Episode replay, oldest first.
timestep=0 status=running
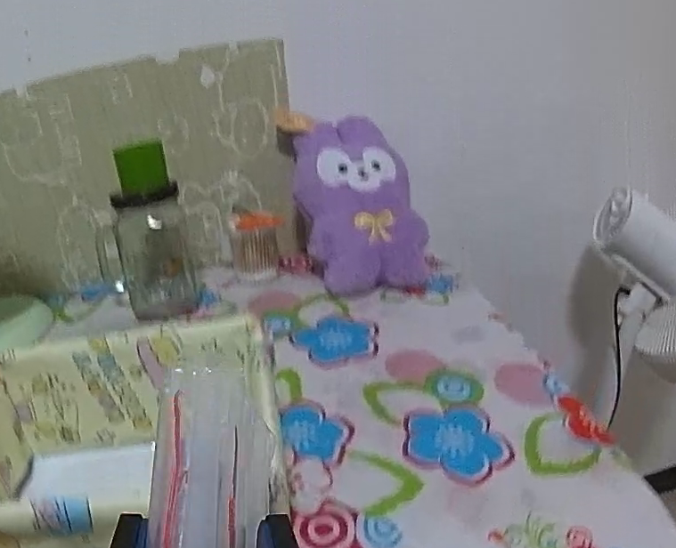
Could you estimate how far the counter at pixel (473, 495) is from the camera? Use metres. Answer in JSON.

{"estimate_m": 0.328}

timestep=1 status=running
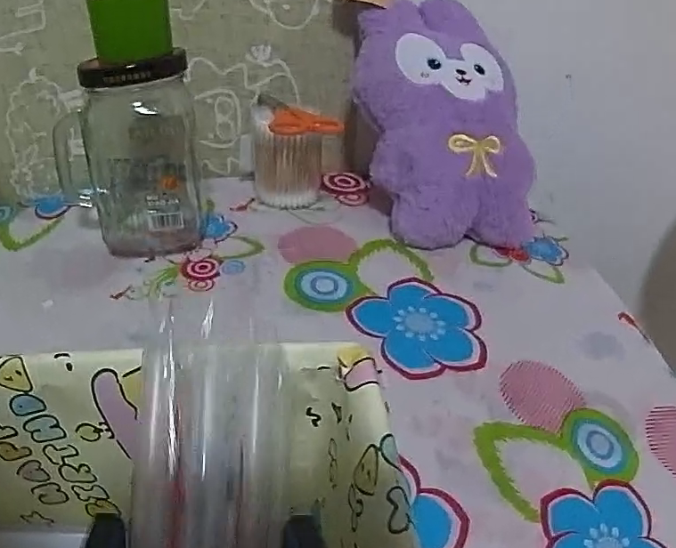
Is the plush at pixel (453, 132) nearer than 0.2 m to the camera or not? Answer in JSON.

{"estimate": false}

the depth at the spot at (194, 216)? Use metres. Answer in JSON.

{"estimate_m": 0.379}

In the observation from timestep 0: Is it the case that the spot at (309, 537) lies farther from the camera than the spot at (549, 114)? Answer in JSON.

{"estimate": false}

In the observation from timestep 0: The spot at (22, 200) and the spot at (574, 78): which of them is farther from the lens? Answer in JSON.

{"estimate": "spot at (574, 78)"}

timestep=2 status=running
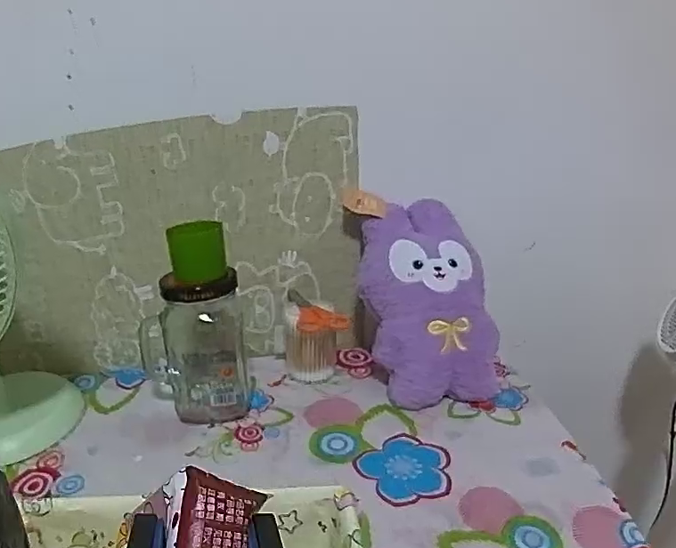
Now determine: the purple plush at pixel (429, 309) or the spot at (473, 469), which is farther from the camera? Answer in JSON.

{"estimate": "purple plush at pixel (429, 309)"}

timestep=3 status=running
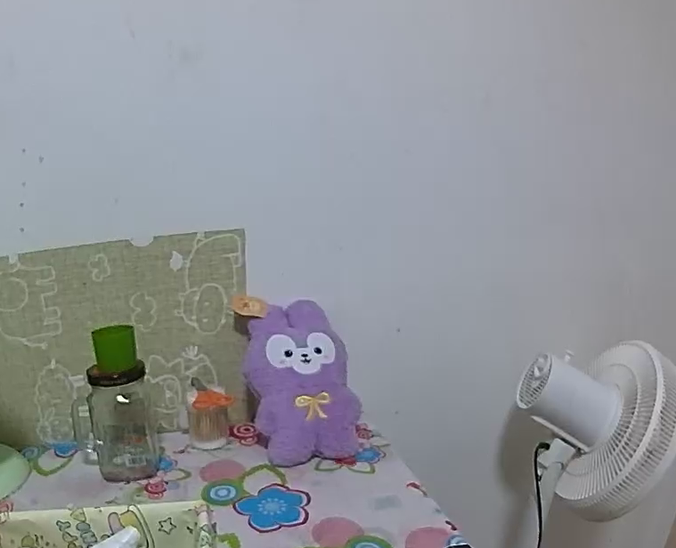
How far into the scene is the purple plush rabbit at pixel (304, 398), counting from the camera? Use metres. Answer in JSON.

{"estimate_m": 0.671}

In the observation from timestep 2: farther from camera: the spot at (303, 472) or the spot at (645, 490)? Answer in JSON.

{"estimate": "spot at (645, 490)"}

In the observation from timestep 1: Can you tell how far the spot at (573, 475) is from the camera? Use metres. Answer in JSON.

{"estimate_m": 0.247}

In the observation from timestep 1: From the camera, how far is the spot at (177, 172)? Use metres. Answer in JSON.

{"estimate_m": 0.356}

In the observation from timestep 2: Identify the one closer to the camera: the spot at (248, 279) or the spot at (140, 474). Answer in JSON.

{"estimate": "spot at (140, 474)"}

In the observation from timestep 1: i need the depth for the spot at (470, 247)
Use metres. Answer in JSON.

{"estimate_m": 0.426}

